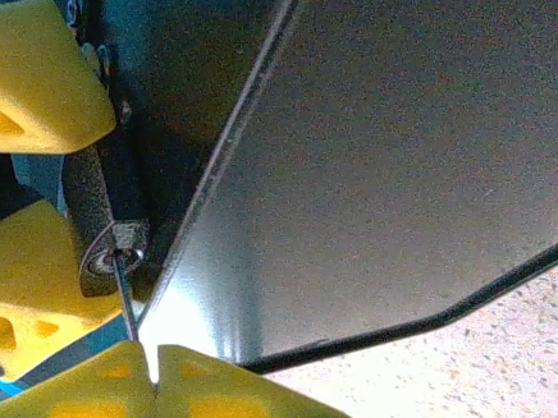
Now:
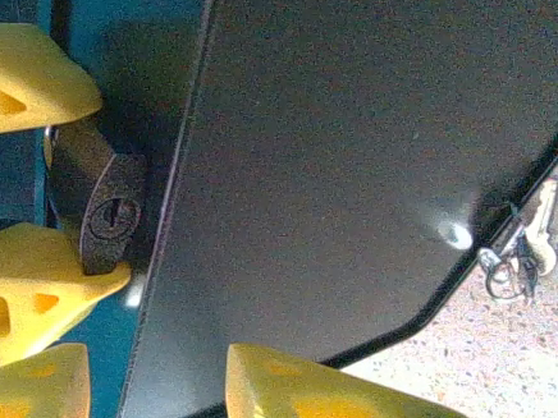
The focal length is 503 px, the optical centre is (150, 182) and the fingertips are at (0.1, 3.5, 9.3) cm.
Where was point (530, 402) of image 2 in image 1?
[547, 395]
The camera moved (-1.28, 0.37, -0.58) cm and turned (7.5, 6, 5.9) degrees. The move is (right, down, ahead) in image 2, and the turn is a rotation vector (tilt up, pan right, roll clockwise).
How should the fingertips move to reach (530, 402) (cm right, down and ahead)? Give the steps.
Same point in image 1: (547, 395)
Lens distortion: small
Without the rotation = (547, 395) rotated by (-7.5, -6, -5.9) degrees = (510, 417)
Parallax in x = 510 - 530 = -20 px
Pixels from centre = 510 - 150 = 360 px
Depth = (focal length * move right - pixels from centre * move ahead) / parallax = (503 * (-1.28) - 360 * (-0.58)) / (-20) = (-643.84 - (-208.8)) / (-20) = -435.04 / (-20) = 21.8 cm
Right of the camera: about 16.7 cm
Down from the camera: about 9.6 cm
Offset = (right, down, depth) - fingertips = (16.7, 9.6, 21.8) - (0.1, 3.5, 9.3) = (16.6, 6.1, 12.5) cm
Between the fingers? no
